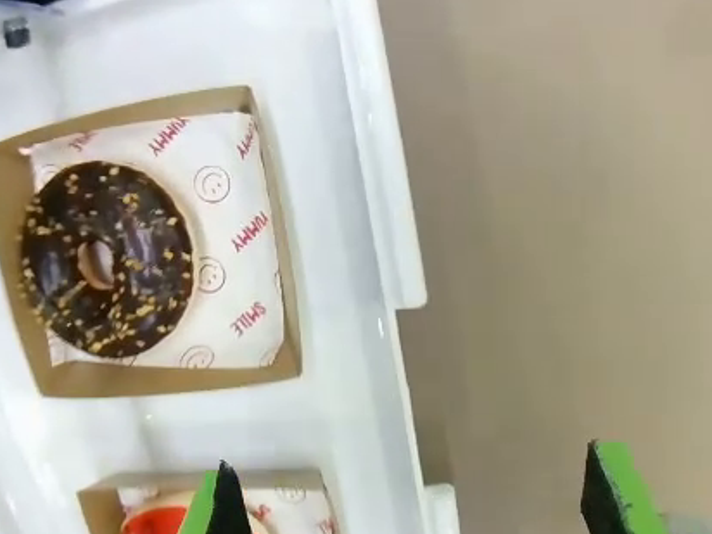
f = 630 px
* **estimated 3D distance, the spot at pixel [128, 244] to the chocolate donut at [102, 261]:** 0.8in
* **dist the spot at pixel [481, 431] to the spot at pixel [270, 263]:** 5.6in
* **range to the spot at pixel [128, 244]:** 10.5in
